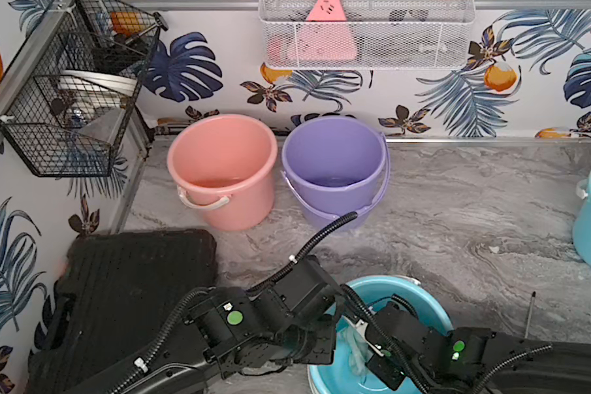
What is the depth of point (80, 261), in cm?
93.4
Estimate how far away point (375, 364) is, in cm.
74.4
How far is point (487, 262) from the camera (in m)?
1.024
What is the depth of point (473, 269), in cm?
101.1
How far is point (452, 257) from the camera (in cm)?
103.4
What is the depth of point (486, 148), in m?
1.238
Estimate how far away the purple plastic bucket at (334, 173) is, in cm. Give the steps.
Endpoints: (280, 173), (389, 173)
Actual size: about 21.2 cm
Size in pixels = 389 - 280 = 109 px
Focal length: about 490 px
Depth = focal length * actual size / size in pixels = 490 * 21.2 / 109 = 95.3 cm
